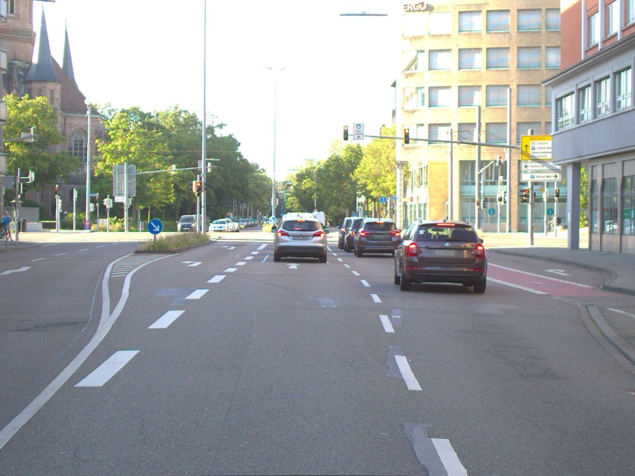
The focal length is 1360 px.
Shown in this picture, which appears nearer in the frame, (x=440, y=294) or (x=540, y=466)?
(x=540, y=466)

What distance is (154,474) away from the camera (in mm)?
8208

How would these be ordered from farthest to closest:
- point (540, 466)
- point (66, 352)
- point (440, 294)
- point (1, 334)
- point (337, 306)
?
point (440, 294) → point (337, 306) → point (1, 334) → point (66, 352) → point (540, 466)

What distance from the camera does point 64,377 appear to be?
13.0 metres

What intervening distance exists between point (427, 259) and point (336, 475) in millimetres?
18580

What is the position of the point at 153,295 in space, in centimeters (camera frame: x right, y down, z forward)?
(-298, 103, 2467)

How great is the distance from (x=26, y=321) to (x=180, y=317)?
2.21 m

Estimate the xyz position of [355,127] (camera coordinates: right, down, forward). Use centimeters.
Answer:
(206, -594, 7335)

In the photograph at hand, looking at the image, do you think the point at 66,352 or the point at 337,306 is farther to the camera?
the point at 337,306

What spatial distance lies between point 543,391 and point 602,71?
46.9 metres

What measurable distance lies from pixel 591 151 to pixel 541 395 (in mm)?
48534

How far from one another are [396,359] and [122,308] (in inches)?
306

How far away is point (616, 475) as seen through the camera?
848cm

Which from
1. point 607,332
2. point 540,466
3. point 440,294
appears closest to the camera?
point 540,466

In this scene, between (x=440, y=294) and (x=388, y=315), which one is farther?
(x=440, y=294)

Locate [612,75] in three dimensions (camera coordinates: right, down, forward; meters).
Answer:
(12.13, -6.64, 56.17)

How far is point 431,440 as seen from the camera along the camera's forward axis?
31.6 ft

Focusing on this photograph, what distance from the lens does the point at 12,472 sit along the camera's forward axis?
830cm

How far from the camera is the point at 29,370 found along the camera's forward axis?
44.0 feet

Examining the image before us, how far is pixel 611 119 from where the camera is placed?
56112mm

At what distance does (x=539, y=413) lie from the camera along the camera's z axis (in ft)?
36.7

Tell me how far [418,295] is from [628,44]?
2857cm

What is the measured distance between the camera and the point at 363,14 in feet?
148
